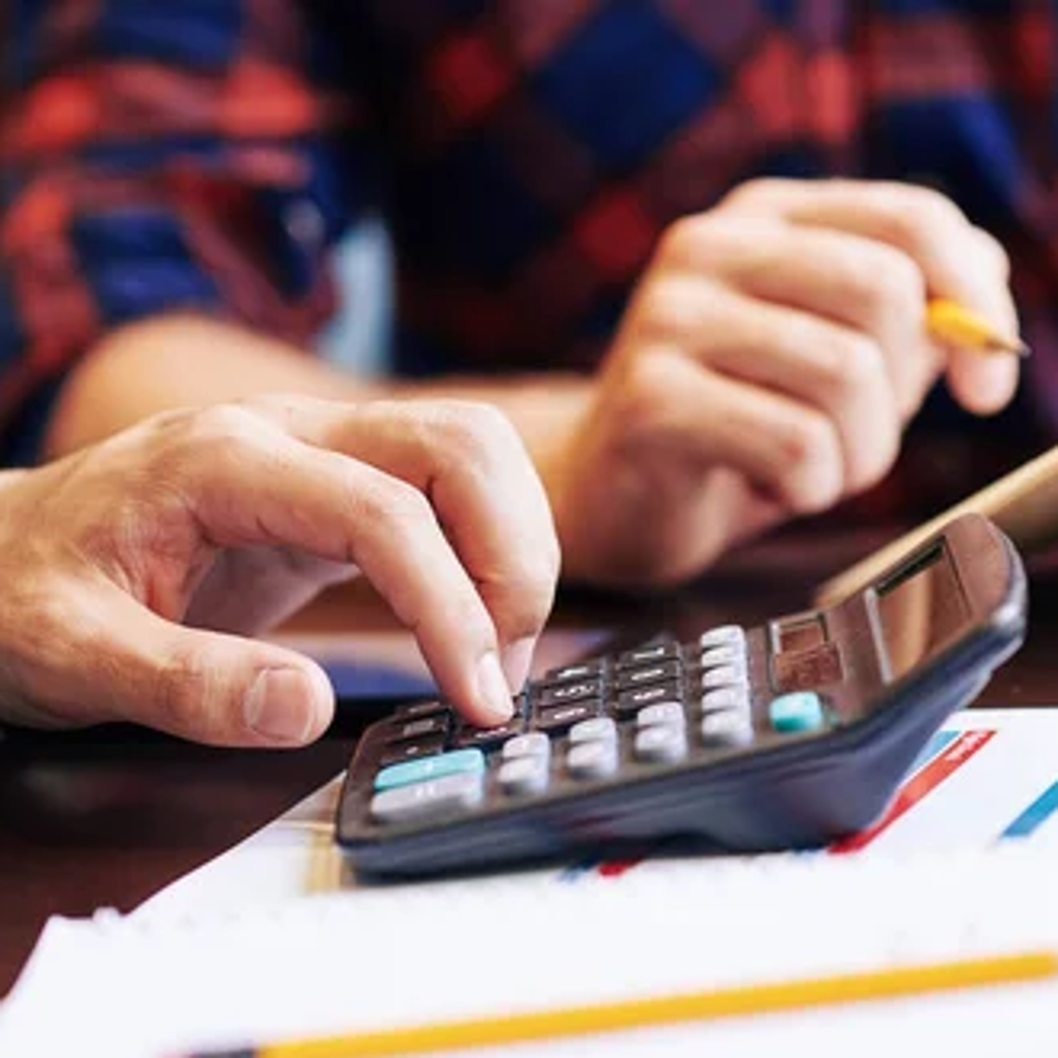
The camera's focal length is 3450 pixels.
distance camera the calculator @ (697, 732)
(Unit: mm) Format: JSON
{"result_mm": 777}
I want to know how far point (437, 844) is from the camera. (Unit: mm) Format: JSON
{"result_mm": 769}
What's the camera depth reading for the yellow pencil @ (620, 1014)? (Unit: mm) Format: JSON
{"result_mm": 669}
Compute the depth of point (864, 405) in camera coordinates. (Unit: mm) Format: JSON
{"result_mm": 969}
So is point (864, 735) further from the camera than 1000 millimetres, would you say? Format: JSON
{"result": false}
